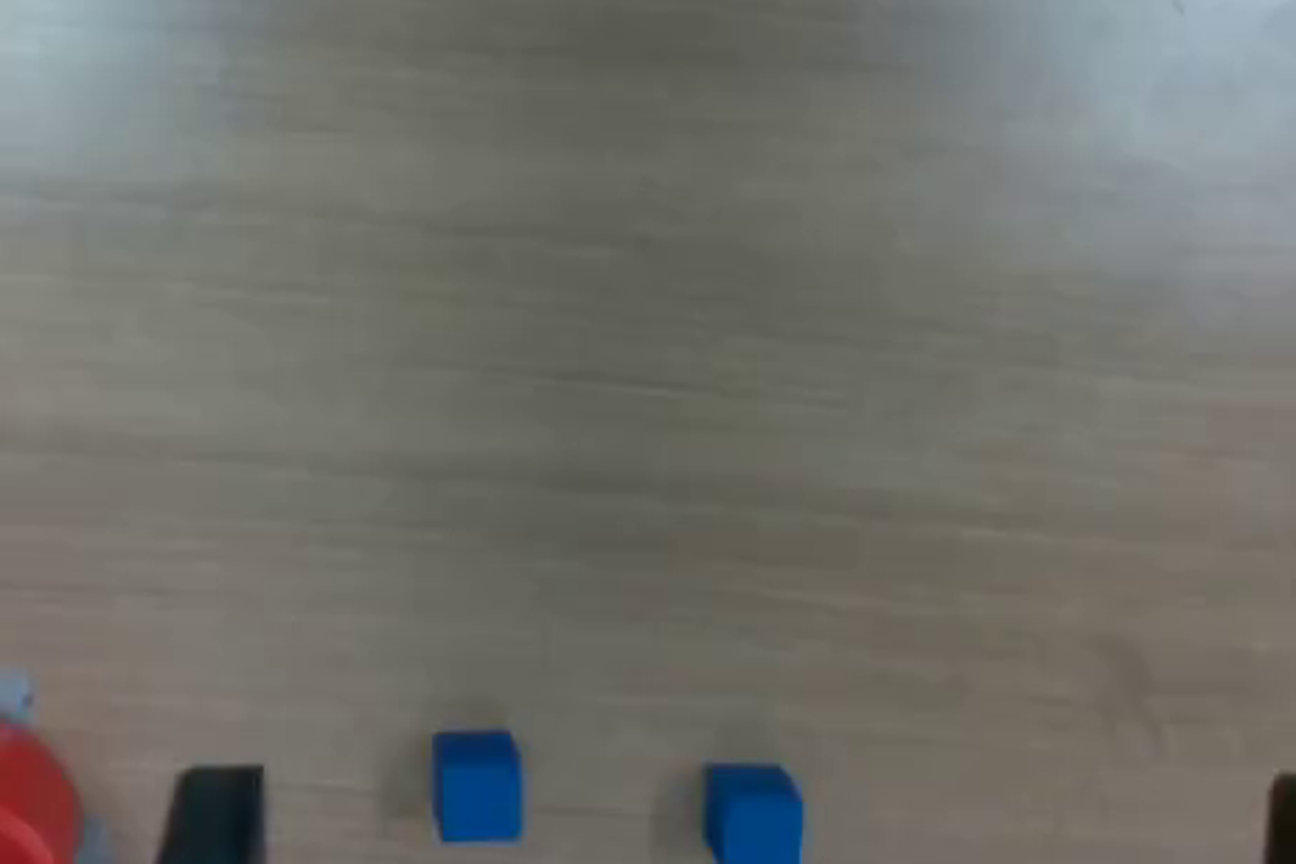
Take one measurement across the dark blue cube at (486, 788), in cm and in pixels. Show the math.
Physical size: about 2.7 cm
Opposite edges: (433, 788), (520, 788)
Apparent size = 520 - 433 = 87 px
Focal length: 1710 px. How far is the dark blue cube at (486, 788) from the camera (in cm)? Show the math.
Depth = focal length * physical size / apparent size = 1710 * 2.7 / 87 = 53.1 cm
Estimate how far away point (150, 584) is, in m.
0.55
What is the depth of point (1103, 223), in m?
0.56
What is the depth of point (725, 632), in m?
0.57
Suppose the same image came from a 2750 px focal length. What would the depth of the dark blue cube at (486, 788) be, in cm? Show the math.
Depth = focal length * physical size / apparent size = 2750 * 2.7 / 87 = 85.3 cm
